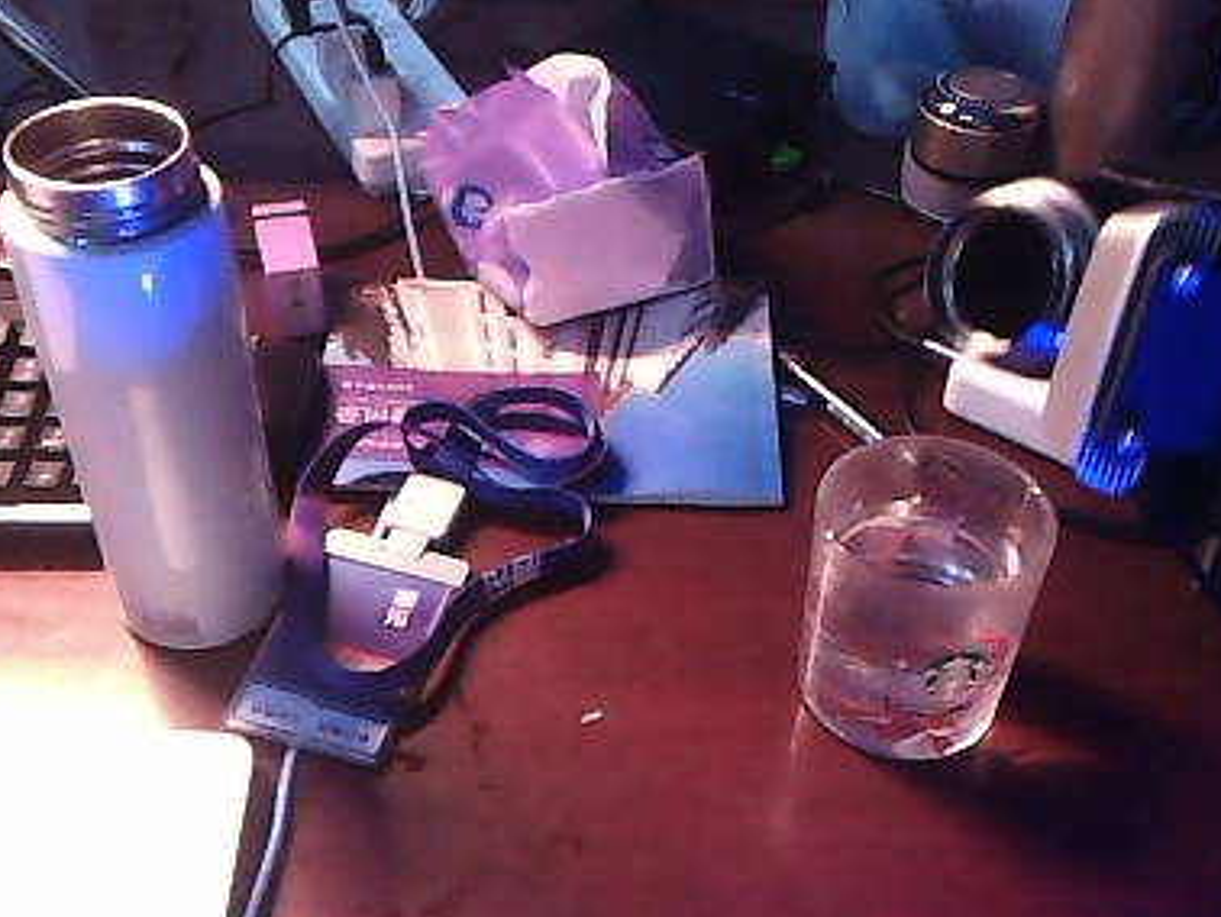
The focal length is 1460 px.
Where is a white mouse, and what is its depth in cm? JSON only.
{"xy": [146, 821], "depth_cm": 49.6}
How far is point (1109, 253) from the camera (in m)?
0.385
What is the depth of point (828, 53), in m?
0.858
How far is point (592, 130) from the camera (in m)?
0.662
